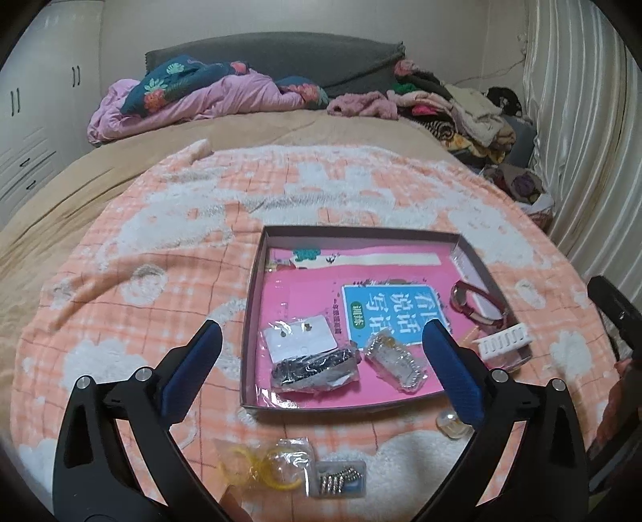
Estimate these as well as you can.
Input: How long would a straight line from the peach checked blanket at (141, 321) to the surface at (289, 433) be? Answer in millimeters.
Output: 207 mm
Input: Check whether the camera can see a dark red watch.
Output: yes
